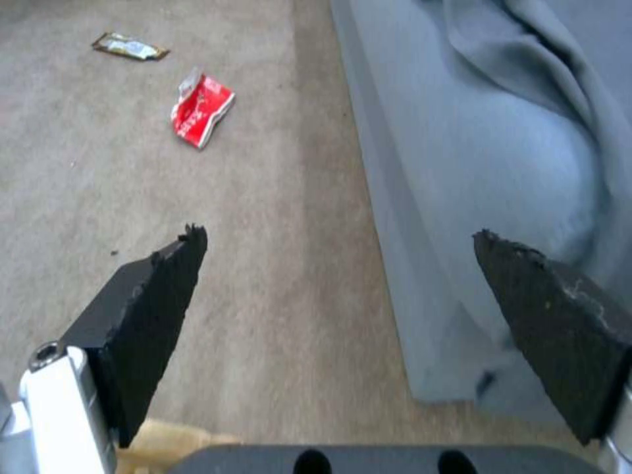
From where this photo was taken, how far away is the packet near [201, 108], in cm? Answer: 69.4 cm
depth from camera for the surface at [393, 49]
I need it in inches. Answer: 11.6 in
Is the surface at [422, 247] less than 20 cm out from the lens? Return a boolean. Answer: false
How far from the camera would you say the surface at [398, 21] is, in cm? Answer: 28.3 cm
